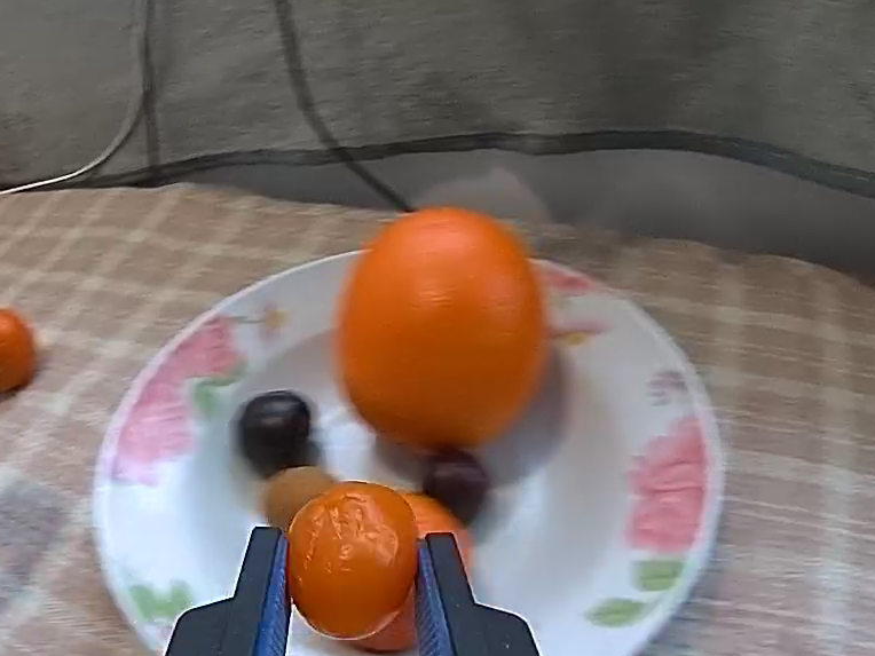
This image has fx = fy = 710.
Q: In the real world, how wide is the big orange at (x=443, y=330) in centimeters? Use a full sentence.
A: A grasp on the big orange at (x=443, y=330) requires a jaw opening of about 6.1 cm.
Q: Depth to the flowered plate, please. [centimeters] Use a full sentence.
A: In this image, the depth of the flowered plate is roughly 18.1 cm.
